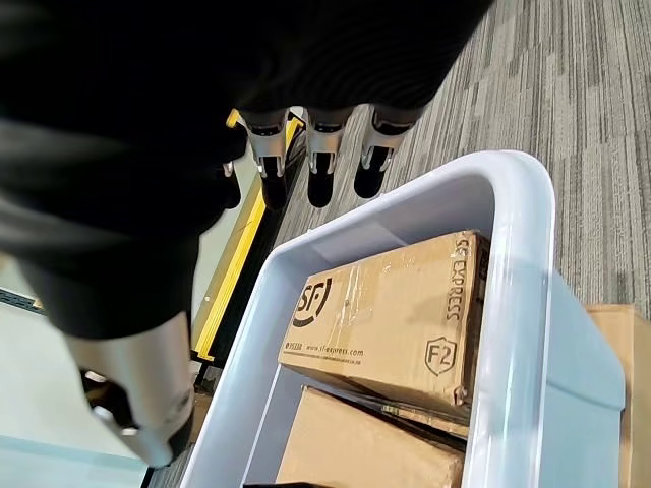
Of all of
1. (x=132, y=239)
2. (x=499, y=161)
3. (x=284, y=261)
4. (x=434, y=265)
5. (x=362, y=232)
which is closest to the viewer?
(x=132, y=239)

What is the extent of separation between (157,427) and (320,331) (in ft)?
0.737

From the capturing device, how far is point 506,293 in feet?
0.434

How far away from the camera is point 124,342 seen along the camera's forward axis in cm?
6.1

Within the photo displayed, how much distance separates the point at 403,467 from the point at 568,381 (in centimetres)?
10.9

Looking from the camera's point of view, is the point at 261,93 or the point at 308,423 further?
the point at 308,423

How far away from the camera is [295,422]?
32.4cm

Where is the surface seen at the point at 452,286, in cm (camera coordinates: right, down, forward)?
(8.5, 1.6, 19.2)

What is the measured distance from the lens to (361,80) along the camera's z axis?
0.235 ft

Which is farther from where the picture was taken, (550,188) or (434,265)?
(434,265)

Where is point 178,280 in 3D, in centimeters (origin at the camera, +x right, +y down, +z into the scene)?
(-2.5, 0.4, 6.2)

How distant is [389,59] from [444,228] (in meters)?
0.175

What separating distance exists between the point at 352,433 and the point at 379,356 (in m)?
0.085

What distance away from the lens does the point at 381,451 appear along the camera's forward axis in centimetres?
22.6

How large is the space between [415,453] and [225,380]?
237mm

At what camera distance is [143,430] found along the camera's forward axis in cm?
7.6

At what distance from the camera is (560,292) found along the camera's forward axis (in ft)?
0.558

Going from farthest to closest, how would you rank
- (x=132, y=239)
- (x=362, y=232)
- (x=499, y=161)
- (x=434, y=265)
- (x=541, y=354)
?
(x=362, y=232), (x=434, y=265), (x=499, y=161), (x=541, y=354), (x=132, y=239)

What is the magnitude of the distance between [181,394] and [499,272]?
130 mm

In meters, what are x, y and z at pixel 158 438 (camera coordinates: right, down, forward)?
(-0.037, 0.044, 0.080)

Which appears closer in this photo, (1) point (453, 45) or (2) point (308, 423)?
(1) point (453, 45)

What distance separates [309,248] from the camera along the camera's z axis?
351 mm

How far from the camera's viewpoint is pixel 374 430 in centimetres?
24.0
